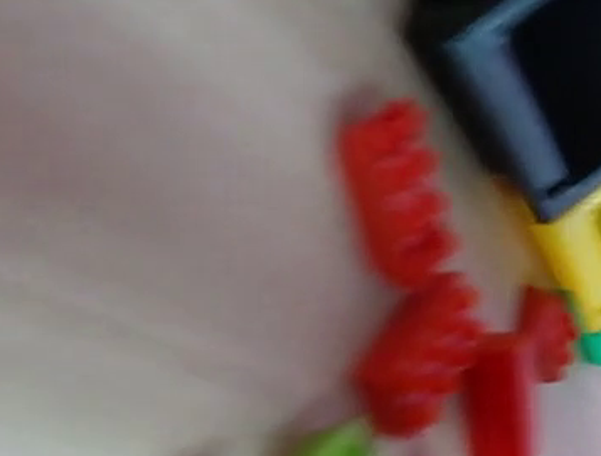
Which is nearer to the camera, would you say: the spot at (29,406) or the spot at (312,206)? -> the spot at (29,406)
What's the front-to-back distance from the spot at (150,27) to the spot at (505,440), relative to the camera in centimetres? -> 12.6 cm
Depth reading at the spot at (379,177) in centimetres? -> 23.4 cm
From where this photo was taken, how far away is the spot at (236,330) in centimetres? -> 20.1 cm
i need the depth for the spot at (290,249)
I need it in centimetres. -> 22.2 cm
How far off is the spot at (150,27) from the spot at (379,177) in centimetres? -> 9.1 cm
